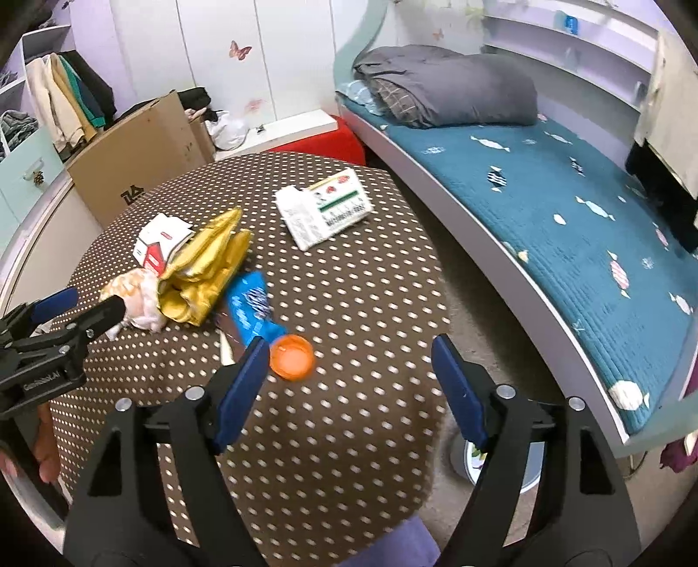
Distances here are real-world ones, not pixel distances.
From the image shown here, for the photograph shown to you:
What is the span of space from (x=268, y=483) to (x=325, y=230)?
8.24 inches

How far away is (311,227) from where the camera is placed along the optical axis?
0.238 meters

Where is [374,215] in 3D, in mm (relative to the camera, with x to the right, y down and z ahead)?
(22, -52, 263)

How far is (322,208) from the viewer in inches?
9.35

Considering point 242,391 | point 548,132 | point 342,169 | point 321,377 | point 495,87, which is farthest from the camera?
point 548,132

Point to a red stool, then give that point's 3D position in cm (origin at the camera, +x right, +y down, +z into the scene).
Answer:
(332, 140), at (-9.7, -64.1, 123.9)

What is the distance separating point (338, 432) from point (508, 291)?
2.102 feet

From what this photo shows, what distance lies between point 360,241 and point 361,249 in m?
0.011

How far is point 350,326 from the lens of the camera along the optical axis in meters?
0.191

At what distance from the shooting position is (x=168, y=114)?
0.653 m

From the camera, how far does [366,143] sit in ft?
4.197

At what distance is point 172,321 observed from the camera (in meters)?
0.207

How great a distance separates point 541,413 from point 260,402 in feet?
0.538

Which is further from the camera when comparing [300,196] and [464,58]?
[464,58]

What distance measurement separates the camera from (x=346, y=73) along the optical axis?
125.1 cm

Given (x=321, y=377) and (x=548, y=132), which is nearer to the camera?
(x=321, y=377)

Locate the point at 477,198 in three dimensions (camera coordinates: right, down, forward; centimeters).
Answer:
(35.8, -19.9, 69.3)

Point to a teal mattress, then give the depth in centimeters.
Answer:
(545, 183), 72.9 centimeters

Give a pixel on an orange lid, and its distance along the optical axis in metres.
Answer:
[291, 358], 0.171 metres

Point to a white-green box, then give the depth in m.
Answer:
(325, 212), 0.239 m

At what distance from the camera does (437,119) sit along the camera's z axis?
0.963m

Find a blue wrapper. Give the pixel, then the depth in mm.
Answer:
[251,305], 185 mm
